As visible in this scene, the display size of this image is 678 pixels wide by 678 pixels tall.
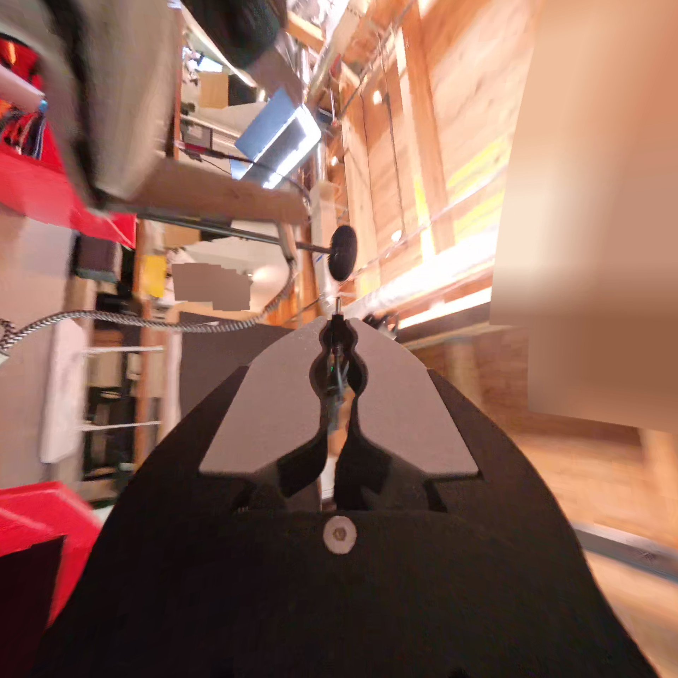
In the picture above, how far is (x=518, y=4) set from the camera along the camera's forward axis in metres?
2.56

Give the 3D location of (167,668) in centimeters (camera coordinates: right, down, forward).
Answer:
(-2.2, 4.3, 3.7)

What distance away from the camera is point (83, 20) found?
7.5 centimetres

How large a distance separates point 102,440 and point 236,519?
2130 millimetres

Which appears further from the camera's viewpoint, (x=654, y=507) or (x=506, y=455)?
(x=654, y=507)

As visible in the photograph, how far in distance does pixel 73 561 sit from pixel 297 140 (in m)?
0.92

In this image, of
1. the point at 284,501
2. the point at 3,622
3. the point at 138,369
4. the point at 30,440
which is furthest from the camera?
the point at 138,369

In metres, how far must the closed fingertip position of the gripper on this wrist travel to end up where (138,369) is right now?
1.95

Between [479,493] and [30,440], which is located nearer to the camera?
[479,493]

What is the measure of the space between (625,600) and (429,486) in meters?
3.07

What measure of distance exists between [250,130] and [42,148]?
796 millimetres

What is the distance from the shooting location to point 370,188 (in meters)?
4.35

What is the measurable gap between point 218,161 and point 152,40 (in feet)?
10.96

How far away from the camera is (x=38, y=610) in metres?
0.20

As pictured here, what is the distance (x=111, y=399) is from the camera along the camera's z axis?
179.1 centimetres

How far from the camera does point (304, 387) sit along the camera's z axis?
8.7cm

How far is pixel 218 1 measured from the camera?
0.485ft

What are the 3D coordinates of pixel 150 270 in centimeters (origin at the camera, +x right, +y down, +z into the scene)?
(-122.9, -44.9, 185.9)

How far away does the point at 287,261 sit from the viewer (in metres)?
0.33

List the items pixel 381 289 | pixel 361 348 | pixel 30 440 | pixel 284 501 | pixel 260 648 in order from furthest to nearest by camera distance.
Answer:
pixel 381 289, pixel 30 440, pixel 361 348, pixel 284 501, pixel 260 648

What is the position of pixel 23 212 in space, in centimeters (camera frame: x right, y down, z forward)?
(-34.6, -13.9, 31.2)

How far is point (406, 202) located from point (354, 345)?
4088mm

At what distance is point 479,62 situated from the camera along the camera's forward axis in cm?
288.2

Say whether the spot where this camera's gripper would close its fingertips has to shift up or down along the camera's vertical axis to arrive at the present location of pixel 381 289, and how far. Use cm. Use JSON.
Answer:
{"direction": "up", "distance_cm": 49.1}

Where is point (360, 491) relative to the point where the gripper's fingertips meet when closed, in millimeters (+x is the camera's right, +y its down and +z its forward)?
(19, 142, 107)

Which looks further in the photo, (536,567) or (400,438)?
(400,438)

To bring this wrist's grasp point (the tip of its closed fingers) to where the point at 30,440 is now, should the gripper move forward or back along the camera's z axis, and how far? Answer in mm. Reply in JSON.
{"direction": "forward", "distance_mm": 225}
